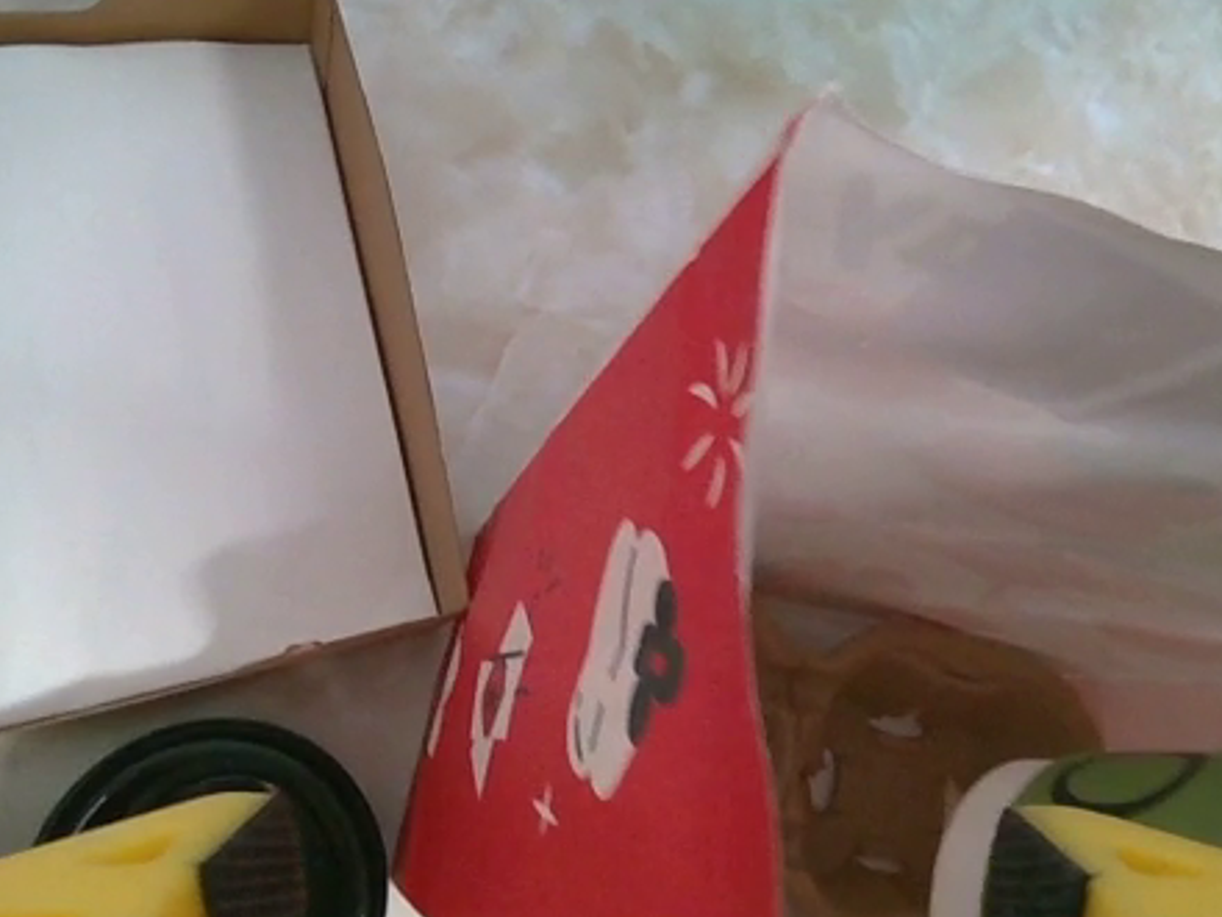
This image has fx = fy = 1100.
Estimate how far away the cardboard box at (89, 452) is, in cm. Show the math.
Physical size ≈ 20.9 cm
Opposite edges: (40, 15), (118, 699)
Size in the image = sqrt((118 - 40)^2 + (699 - 15)^2) = 688 px
Distance from the camera = focal length * physical size / size in the image = 1100 * 20.9 / 688 = 33.4 cm
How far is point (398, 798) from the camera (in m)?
0.33
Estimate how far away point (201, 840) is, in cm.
8.3
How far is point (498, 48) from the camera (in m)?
0.41
